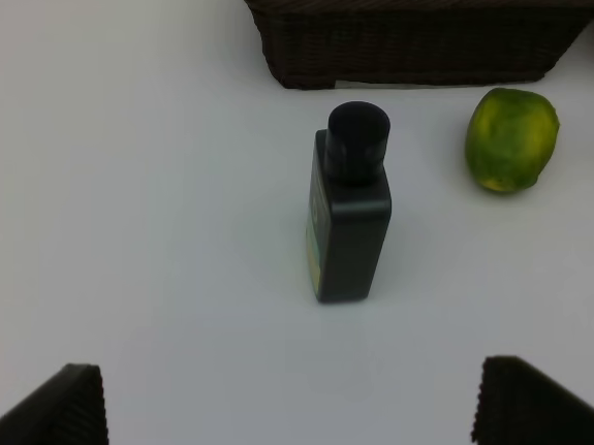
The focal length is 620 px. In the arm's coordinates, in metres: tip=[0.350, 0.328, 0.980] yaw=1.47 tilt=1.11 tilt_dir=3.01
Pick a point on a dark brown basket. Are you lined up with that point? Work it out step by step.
Dark brown basket: at (476, 30)
Where the gripper would land if lowered straight down: below the image
Gap right in the image ≈ 0.160 m
Gap up in the image ≈ 0.362 m
Image right, in the arm's axes = (cos(yaw), sin(yaw)) = (cos(1.47), sin(1.47)) = (0.101, 0.995)
Image up, in the arm's axes = (-sin(yaw), cos(yaw)) = (-0.995, 0.101)
Move = gap right · image right + gap up · image up = 0.160 · (0.101, 0.995) + 0.362 · (-0.995, 0.101) = (-0.344, 0.196) m
New position = tip + move = (0.350, 0.328) + (-0.344, 0.196) = (0.006, 0.524) m
Distance to move = √((-0.344)² + 0.196²) = 0.396 m
Lined up (within 0.02 m)? 0.396 ≥ 0.02, so no
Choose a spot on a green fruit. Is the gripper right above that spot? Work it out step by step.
Green fruit: at (512, 128)
Where the gripper would land if lowered straight down: below the image
Gap right in the image ≈ 0.173 m
Gap up in the image ≈ 0.275 m
Image right, in the arm's axes = (cos(yaw), sin(yaw)) = (cos(1.47), sin(1.47)) = (0.101, 0.995)
Image up, in the arm's axes = (-sin(yaw), cos(yaw)) = (-0.995, 0.101)
Move = gap right · image right + gap up · image up = 0.173 · (0.101, 0.995) + 0.275 · (-0.995, 0.101) = (-0.256, 0.200) m
New position = tip + move = (0.350, 0.328) + (-0.256, 0.200) = (0.094, 0.528) m
Distance to move = √((-0.256)² + 0.200²) = 0.325 m
Lined up (within 0.02 m)? 0.325 ≥ 0.02, so no
